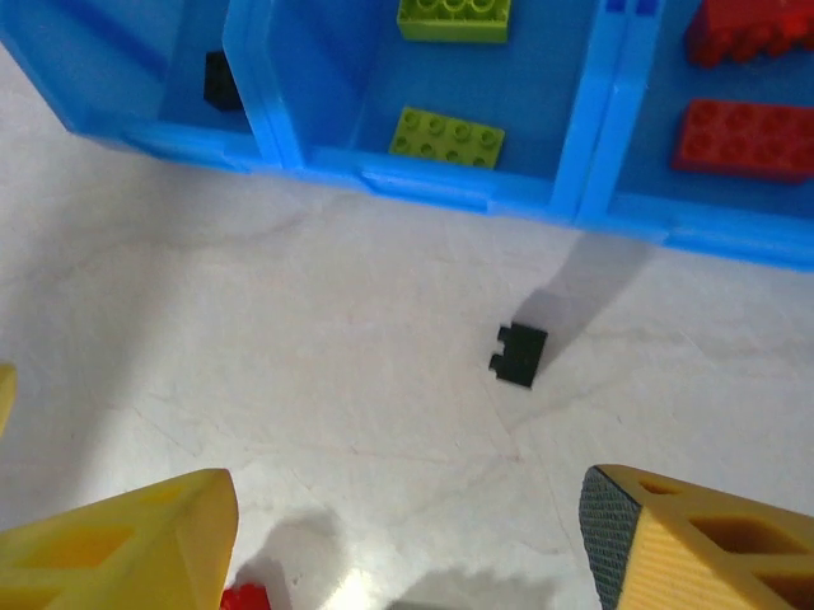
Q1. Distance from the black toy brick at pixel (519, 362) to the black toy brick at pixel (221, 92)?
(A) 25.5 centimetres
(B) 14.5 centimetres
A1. (A)

